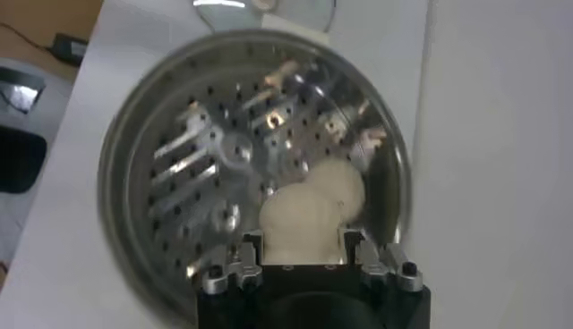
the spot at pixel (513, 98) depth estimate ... 23 inches
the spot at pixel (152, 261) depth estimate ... 11 inches
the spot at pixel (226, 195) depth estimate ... 13 inches
